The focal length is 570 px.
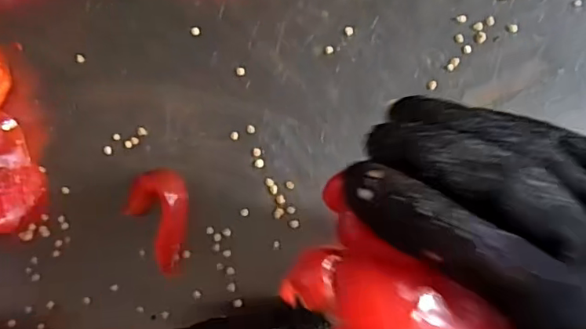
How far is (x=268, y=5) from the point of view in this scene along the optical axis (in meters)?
0.368

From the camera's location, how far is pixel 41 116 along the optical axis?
14.72 inches

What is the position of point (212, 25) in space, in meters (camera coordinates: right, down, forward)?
(-0.053, -0.092, 0.370)

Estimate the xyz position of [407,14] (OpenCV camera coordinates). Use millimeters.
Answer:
(73, -96, 359)

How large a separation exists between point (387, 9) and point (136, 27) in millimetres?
166

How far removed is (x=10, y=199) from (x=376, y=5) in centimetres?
26.1

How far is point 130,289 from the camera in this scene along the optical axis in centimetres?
35.3

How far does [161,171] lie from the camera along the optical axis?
0.352 metres

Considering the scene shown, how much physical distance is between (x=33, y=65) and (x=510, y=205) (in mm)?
320

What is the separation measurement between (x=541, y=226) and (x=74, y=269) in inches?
11.07

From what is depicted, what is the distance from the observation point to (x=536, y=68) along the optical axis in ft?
1.133

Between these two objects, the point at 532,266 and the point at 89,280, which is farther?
the point at 89,280

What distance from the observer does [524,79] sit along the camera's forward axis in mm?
345

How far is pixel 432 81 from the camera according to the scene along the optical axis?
35.1 centimetres

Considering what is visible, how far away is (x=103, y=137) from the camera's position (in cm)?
36.7

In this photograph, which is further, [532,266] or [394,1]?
[394,1]

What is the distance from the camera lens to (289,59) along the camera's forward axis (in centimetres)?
36.2

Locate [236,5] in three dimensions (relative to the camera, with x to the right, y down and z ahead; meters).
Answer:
(-0.037, -0.105, 0.370)

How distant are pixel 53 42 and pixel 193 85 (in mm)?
103

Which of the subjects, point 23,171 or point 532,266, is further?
point 23,171

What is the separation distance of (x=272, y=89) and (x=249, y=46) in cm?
3.3
